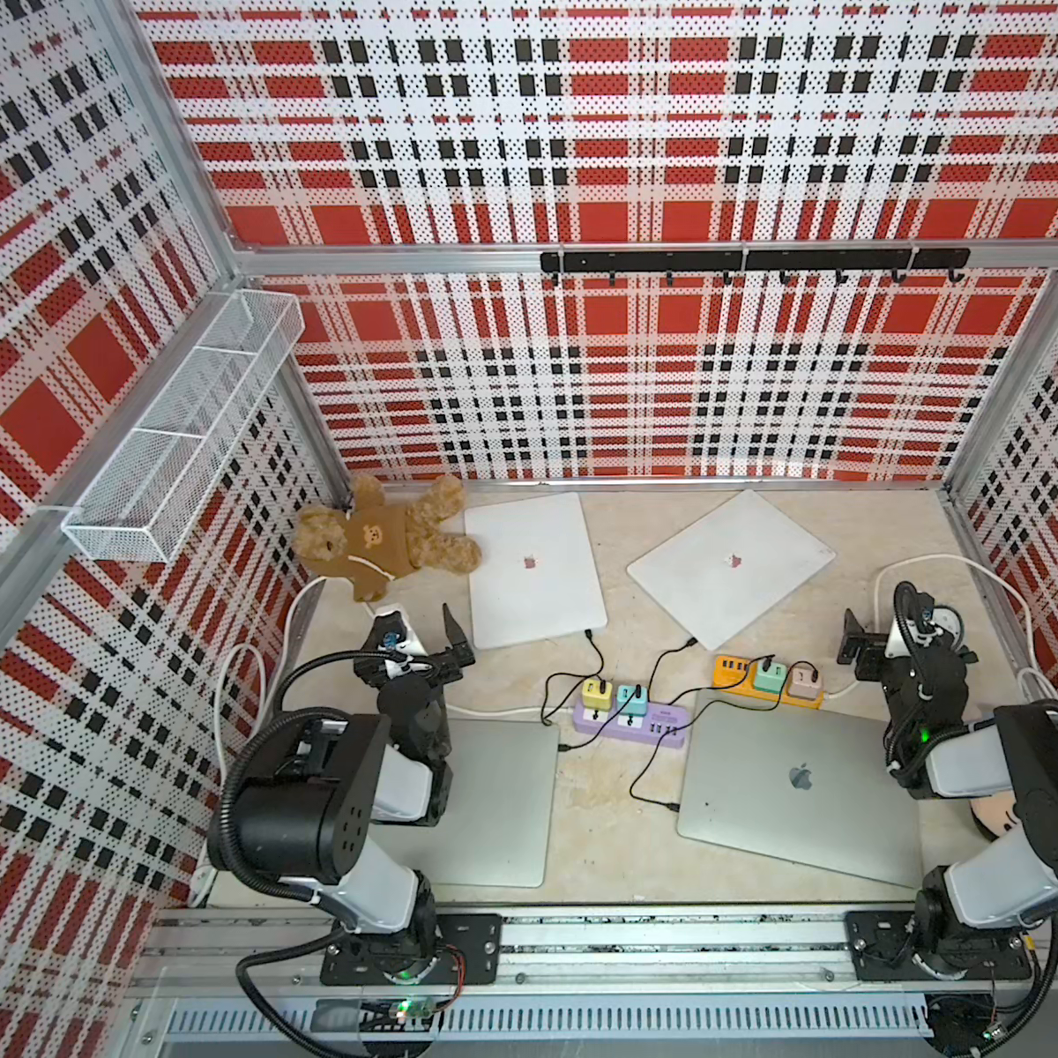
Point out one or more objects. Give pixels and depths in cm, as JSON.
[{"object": "white wire mesh basket", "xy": [142, 503], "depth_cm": 69.5}, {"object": "brown teddy bear", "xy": [371, 540], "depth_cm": 104.7}, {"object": "black hook rail", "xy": [670, 263], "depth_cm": 89.7}]
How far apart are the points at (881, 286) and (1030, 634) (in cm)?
59.2
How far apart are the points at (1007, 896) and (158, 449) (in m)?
0.98
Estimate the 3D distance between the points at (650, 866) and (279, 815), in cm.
50.0
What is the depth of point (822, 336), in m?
1.05
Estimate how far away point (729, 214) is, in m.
0.89
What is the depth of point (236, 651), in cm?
93.6
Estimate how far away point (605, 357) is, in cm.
108.2
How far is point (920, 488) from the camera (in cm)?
127.0
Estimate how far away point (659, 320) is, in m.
1.02
